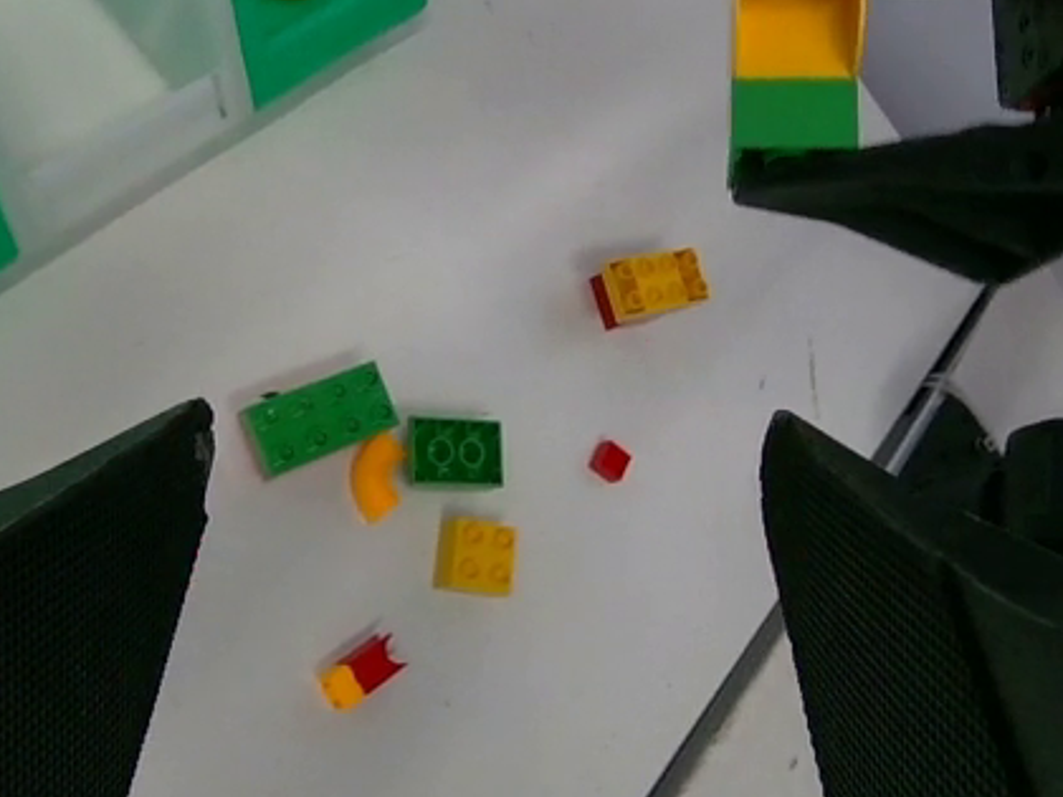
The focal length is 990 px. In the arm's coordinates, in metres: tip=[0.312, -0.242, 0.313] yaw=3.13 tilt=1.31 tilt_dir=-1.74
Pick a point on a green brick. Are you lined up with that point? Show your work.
Green brick: at (454, 449)
Going straight down, the gripper lands at: (130, 591)
Gap right in the picture ≈ 0.132 m
Gap up in the picture ≈ 0.072 m
Picture right, in the arm's axes = (cos(yaw), sin(yaw)) = (cos(3.13), sin(3.13)) = (-1.000, 0.012)
Picture up, in the arm's axes = (-sin(yaw), cos(yaw)) = (-0.012, -1.000)
Move = gap right × picture right + gap up × picture up = 0.132 × (-1.000, 0.012) + 0.072 × (-0.012, -1.000) = (-0.133, -0.070) m
Goal = tip + move = (0.312, -0.242) + (-0.133, -0.070) = (0.179, -0.312) m
Distance to move = √((-0.133)² + (-0.070)²) = 0.150 m
Lined up (within 0.02 m)? 0.150 ≥ 0.02, so no
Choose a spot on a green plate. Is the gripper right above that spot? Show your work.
Green plate: at (320, 421)
Going straight down, the gripper lands at: (130, 591)
Gap right in the picture ≈ 0.063 m
Gap up in the picture ≈ 0.073 m
Picture right, in the arm's axes = (cos(yaw), sin(yaw)) = (cos(3.13), sin(3.13)) = (-1.000, 0.012)
Picture up, in the arm's axes = (-sin(yaw), cos(yaw)) = (-0.012, -1.000)
Move = gap right × picture right + gap up × picture up = 0.063 × (-1.000, 0.012) + 0.073 × (-0.012, -1.000) = (-0.064, -0.072) m
Goal = tip + move = (0.312, -0.242) + (-0.064, -0.072) = (0.248, -0.314) m
Distance to move = √((-0.064)² + (-0.072)²) = 0.096 m
Lined up (within 0.02 m)? 0.096 ≥ 0.02, so no
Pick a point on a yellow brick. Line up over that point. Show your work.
Yellow brick: at (477, 555)
Going straight down, the gripper lands at: (130, 591)
Gap right in the picture ≈ 0.148 m
Gap up in the picture ≈ 0.025 m
Picture right, in the arm's axes = (cos(yaw), sin(yaw)) = (cos(3.13), sin(3.13)) = (-1.000, 0.012)
Picture up, in the arm's axes = (-sin(yaw), cos(yaw)) = (-0.012, -1.000)
Move = gap right × picture right + gap up × picture up = 0.148 × (-1.000, 0.012) + 0.025 × (-0.012, -1.000) = (-0.148, -0.023) m
Goal = tip + move = (0.312, -0.242) + (-0.148, -0.023) = (0.164, -0.265) m
Distance to move = √((-0.148)² + (-0.023)²) = 0.150 m
Lined up before moving (within 0.02 m)? 0.150 ≥ 0.02, so no
